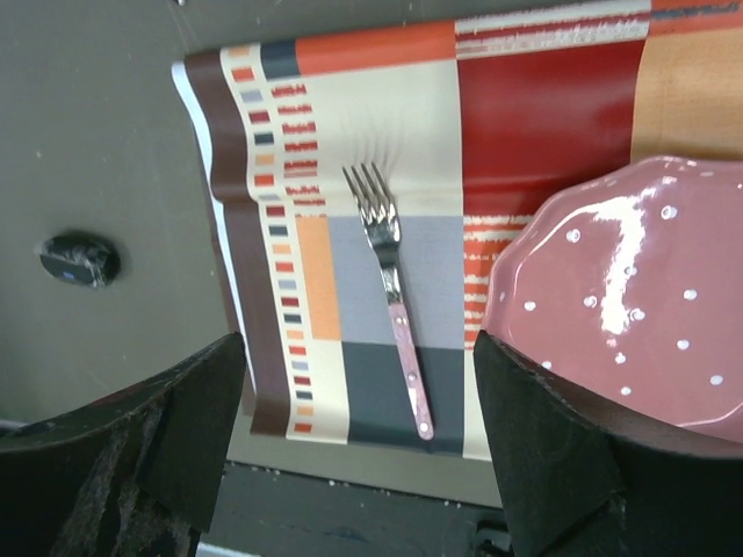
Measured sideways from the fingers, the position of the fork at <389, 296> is 0.017 meters to the right.
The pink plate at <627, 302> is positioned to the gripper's right.
